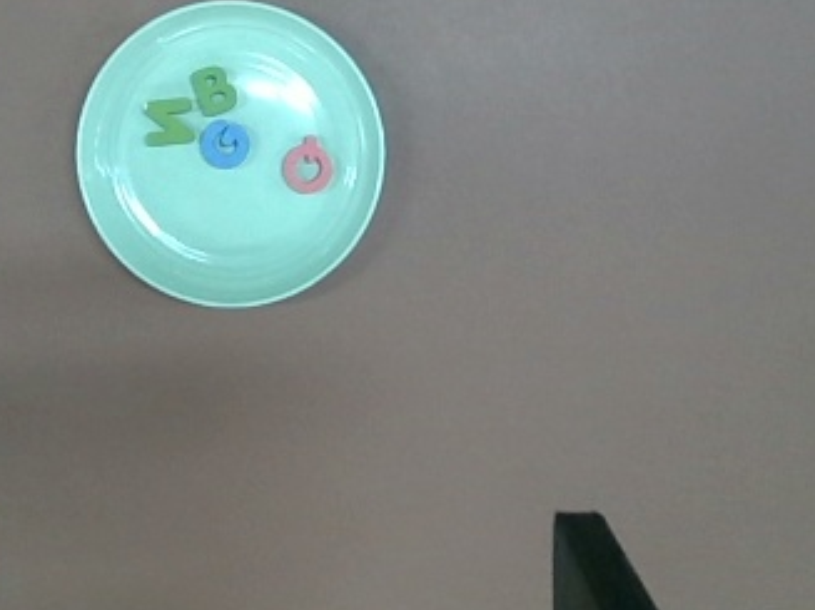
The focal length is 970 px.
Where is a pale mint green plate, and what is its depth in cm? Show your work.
Pixel: (153, 232)
Edges: (76, 154), (387, 154)
Size in pixels = 387 − 76 = 311 px
Physical size ≈ 20.1 cm
Depth = focal length × physical size / size in pixels = 970 × 20.1 / 311 = 62.7 cm
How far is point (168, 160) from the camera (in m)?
0.64
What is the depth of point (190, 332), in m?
0.65
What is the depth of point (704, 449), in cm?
66.4
